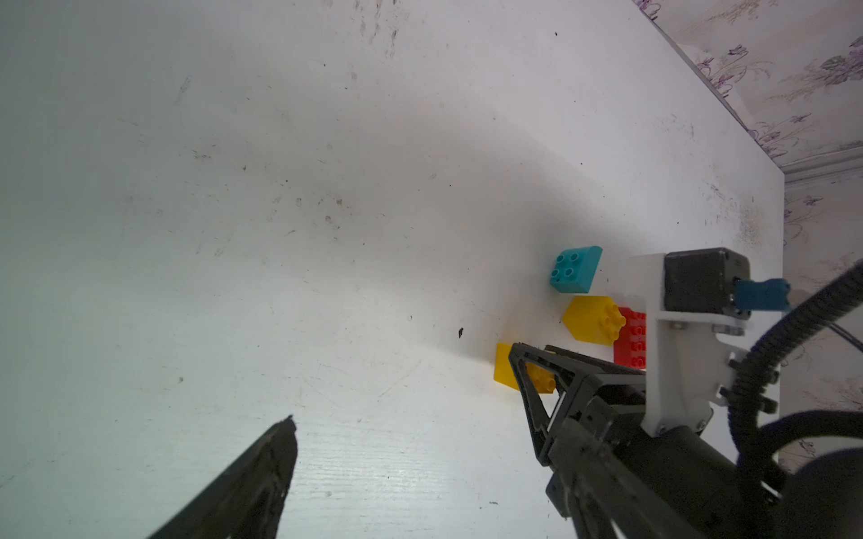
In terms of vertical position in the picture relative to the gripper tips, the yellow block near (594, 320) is further up.
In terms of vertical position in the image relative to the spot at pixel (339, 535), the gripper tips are further up.
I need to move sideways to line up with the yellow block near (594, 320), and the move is 0.158 meters to the right.
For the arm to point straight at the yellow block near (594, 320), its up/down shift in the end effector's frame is 0.084 meters down.
